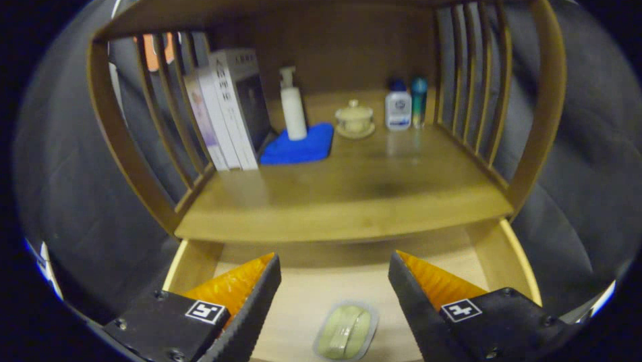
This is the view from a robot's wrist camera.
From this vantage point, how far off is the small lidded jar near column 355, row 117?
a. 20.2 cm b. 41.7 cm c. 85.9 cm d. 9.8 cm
b. 41.7 cm

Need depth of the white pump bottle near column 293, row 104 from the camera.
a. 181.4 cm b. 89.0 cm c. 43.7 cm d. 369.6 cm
c. 43.7 cm

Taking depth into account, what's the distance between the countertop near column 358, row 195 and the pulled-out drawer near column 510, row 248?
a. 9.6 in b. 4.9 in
a. 9.6 in

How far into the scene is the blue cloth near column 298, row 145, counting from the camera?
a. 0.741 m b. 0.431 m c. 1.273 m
b. 0.431 m

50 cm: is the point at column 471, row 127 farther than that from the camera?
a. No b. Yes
a. No

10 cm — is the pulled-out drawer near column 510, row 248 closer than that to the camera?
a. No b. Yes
a. No

